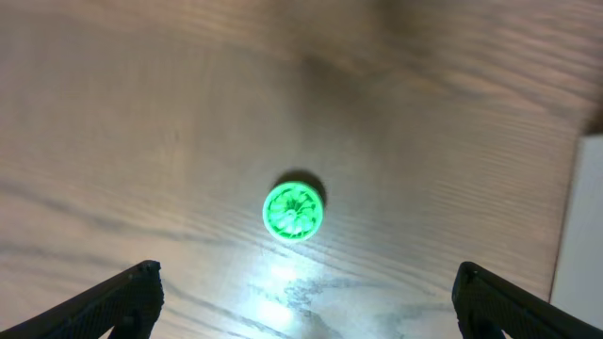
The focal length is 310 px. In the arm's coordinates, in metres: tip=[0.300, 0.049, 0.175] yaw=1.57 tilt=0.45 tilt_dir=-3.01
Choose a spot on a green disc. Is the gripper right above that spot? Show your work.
Green disc: pixel (294, 201)
Where the gripper would land: (315, 207)
Offset right in the picture ≈ -0.018 m
Offset up in the picture ≈ 0.004 m
Picture right, in the arm's axes = (cos(yaw), sin(yaw)) = (cos(1.57), sin(1.57)) = (0.001, 1.000)
Picture up, in the arm's axes = (-sin(yaw), cos(yaw)) = (-1.000, 0.001)
Move = offset right × picture right + offset up × picture up = -0.018 × (0.001, 1.000) + 0.004 × (-1.000, 0.001) = (-0.004, -0.018) m
New position = tip + move = (0.300, 0.049) + (-0.004, -0.018) = (0.296, 0.031) m
Distance to move = √((-0.004)² + (-0.018)²) = 0.018 m
Lined up (within 0.02 m)? 0.018 < 0.02, so yes
